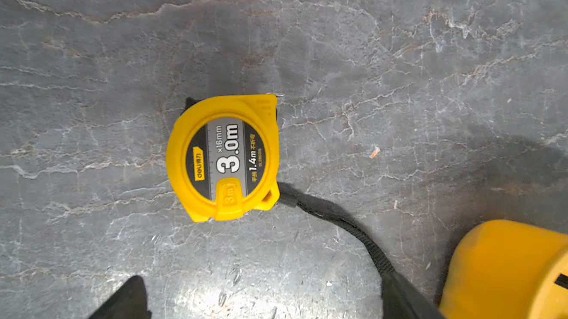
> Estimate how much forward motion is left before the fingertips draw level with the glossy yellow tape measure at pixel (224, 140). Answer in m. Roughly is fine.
Approximately 0.06 meters.
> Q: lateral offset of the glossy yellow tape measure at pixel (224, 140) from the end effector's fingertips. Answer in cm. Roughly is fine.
Left by 2 centimeters.
